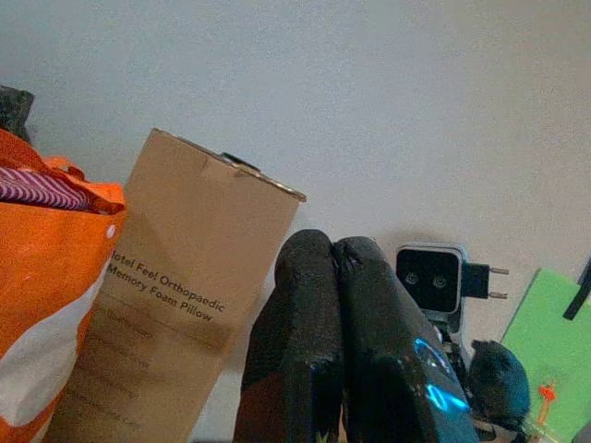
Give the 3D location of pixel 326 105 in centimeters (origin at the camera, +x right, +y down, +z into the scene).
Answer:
(4.4, -17.7, 58.1)

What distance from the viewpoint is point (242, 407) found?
61 mm

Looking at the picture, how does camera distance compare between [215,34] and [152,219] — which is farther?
[215,34]

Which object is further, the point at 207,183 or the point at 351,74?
the point at 351,74

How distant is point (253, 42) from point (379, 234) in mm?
351

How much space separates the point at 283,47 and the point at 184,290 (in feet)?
1.284

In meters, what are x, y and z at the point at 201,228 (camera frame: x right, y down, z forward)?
(-0.102, 0.009, 0.399)

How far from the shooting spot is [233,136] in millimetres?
569

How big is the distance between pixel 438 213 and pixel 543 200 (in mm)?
183

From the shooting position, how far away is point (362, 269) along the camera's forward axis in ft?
0.251

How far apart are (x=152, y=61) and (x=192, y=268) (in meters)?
0.338

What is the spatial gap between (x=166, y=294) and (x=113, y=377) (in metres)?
0.110

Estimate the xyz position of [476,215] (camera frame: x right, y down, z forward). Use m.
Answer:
(0.287, -0.008, 0.600)

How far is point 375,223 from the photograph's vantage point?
58.7 centimetres

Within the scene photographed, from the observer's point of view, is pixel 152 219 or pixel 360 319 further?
pixel 152 219

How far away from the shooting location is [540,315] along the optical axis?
0.608 m

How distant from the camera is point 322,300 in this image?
0.068m

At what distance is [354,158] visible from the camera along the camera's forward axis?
0.586 m

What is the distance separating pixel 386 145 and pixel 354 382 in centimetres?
56.2

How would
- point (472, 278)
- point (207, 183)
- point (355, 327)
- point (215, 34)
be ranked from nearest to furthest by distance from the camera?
point (355, 327), point (472, 278), point (207, 183), point (215, 34)

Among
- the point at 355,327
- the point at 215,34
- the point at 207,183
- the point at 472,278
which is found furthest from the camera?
the point at 215,34

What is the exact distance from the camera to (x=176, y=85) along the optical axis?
557mm

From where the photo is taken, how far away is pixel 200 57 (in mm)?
559
